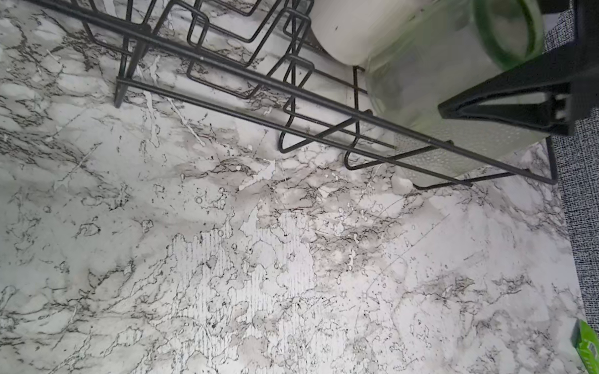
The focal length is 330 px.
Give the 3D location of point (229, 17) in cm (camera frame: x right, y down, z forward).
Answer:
(-6.7, -14.8, 32.1)

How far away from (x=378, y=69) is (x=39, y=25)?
265 mm

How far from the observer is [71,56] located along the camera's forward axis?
0.230m

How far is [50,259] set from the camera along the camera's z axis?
18.9 centimetres

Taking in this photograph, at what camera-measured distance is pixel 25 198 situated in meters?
0.190

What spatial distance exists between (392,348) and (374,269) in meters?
0.074

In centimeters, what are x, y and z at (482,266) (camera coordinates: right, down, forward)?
(23.0, 9.9, 46.0)

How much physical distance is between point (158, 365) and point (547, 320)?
548 millimetres

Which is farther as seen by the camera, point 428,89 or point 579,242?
point 579,242

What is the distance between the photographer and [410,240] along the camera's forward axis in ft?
1.289

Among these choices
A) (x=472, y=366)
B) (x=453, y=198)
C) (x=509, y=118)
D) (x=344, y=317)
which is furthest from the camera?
(x=453, y=198)

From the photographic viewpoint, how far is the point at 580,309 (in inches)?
22.99

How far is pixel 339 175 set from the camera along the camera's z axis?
1.166 feet

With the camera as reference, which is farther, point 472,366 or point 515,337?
point 515,337

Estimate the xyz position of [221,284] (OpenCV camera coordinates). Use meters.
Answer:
(-0.062, 0.073, 0.252)

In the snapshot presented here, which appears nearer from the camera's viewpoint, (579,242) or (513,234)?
(513,234)

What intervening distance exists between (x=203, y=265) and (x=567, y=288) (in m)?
0.594

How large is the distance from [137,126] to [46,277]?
0.119m

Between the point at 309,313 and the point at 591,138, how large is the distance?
0.656 m

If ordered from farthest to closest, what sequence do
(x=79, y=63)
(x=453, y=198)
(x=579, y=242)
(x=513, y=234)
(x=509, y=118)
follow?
(x=579, y=242)
(x=513, y=234)
(x=453, y=198)
(x=509, y=118)
(x=79, y=63)

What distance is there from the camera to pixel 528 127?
269mm

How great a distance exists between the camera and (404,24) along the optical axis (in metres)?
0.297

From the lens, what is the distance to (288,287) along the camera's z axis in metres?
0.286
